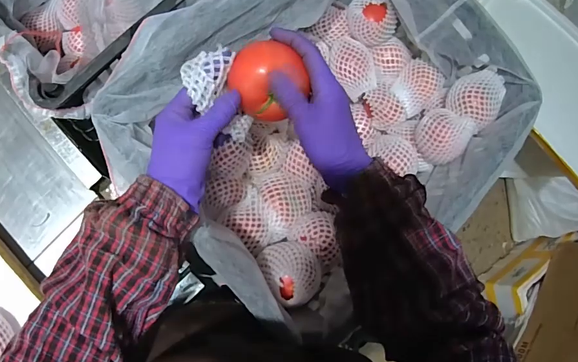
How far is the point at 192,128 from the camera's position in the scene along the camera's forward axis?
1.078 feet

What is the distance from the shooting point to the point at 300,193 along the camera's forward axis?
22.07 inches

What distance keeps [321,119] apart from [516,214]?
5.228ft

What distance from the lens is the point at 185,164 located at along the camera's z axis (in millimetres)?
320

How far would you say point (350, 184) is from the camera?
0.352 meters

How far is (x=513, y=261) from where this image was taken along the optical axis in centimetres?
150.3

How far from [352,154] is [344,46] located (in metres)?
0.322

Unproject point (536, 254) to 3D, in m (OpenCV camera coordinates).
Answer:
(1.057, 0.286, 1.404)

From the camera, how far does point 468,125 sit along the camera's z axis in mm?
502

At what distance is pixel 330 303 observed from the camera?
41.6 centimetres

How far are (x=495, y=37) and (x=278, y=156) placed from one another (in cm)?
36.2

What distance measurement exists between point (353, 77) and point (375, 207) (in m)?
0.330

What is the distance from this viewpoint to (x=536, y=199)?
1406 millimetres

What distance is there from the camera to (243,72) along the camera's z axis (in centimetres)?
34.7

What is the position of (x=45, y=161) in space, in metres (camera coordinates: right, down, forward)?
(-0.324, -0.028, 0.461)

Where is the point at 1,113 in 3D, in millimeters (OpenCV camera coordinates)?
(-404, -101, 453)
